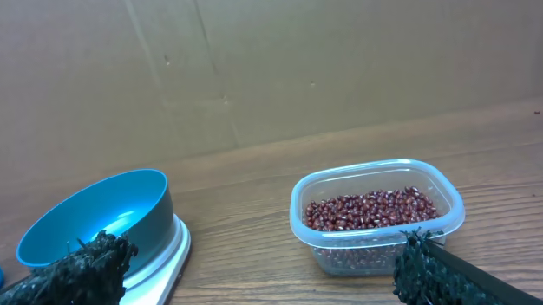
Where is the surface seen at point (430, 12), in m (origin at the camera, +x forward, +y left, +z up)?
(0.501, -0.285, 0.251)

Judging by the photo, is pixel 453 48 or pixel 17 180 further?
pixel 17 180

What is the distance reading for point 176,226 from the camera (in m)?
0.368

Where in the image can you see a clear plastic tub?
(379,249)

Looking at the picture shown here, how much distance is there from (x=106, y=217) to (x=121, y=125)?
332 mm

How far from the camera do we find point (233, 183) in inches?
20.40

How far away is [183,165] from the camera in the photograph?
64.0cm

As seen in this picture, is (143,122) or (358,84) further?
(143,122)

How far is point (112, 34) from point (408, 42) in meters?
0.593

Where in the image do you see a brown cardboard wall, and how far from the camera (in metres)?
(295,65), 0.565 metres

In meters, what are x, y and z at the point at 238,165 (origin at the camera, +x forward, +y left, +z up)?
(0.579, 0.067, -0.026)

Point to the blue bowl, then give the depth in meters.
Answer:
(94, 217), 0.390 meters

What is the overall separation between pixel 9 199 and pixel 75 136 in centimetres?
24.3

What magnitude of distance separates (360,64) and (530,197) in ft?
1.121

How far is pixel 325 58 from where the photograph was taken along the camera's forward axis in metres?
0.554

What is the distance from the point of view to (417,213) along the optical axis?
286mm

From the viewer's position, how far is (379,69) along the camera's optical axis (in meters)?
0.552

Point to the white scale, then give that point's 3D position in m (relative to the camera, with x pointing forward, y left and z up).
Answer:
(169,254), at (0.337, 0.123, -0.123)

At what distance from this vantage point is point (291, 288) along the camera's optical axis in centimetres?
29.4

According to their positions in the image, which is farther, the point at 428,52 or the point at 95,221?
the point at 428,52

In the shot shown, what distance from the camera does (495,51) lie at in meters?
0.517
